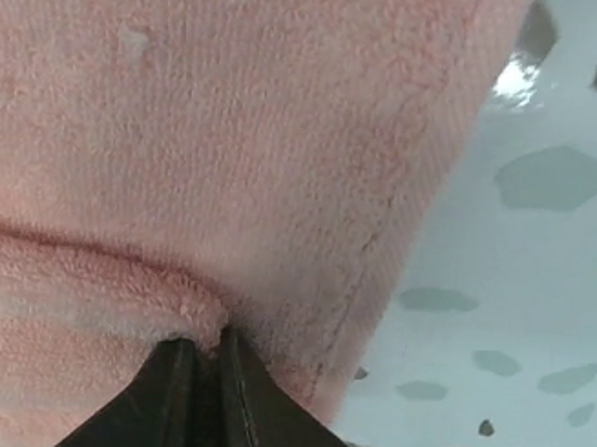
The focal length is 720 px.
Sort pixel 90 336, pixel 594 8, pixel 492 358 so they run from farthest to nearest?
pixel 492 358 → pixel 90 336 → pixel 594 8

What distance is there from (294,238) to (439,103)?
0.123 ft

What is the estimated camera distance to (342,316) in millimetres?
158

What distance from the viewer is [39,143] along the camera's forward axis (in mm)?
132

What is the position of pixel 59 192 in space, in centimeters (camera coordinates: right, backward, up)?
(-4.7, -13.7, 0.6)

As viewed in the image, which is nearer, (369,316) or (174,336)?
(174,336)

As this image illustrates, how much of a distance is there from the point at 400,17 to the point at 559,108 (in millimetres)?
33

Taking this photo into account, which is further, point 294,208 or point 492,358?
point 492,358

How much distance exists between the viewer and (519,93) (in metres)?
0.13

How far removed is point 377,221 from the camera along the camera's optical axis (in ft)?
0.47

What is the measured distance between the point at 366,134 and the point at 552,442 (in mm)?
101

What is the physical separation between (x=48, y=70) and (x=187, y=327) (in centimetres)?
5.6

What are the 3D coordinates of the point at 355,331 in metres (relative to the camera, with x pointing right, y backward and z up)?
(0.012, -0.162, -0.024)

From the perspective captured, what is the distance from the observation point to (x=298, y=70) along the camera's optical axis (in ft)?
0.42

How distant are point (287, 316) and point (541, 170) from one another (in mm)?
58

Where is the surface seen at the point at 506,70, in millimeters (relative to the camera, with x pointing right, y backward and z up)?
(35, -129, 26)

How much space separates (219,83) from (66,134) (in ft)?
0.10

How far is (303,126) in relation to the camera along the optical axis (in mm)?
133

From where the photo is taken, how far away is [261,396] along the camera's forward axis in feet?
0.33

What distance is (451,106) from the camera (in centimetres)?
13.2

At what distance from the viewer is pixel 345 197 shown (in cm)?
14.1

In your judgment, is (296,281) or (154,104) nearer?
(154,104)

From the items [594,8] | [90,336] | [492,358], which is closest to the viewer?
[594,8]
